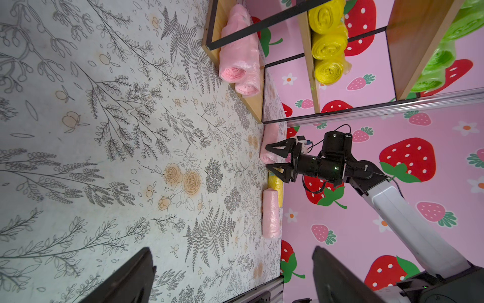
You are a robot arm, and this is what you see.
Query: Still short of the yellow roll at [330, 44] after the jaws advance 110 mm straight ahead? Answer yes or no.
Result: yes
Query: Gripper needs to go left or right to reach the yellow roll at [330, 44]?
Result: right
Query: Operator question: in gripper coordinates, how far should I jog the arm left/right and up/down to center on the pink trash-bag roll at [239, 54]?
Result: right: 7 mm, up: 106 mm
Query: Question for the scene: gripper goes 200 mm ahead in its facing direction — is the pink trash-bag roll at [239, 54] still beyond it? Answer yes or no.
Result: yes
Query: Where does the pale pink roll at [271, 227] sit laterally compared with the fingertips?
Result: right: 106 mm
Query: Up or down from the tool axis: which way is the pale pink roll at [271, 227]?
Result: down
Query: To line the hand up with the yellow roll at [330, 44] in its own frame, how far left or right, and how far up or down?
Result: right: 154 mm, up: 117 mm
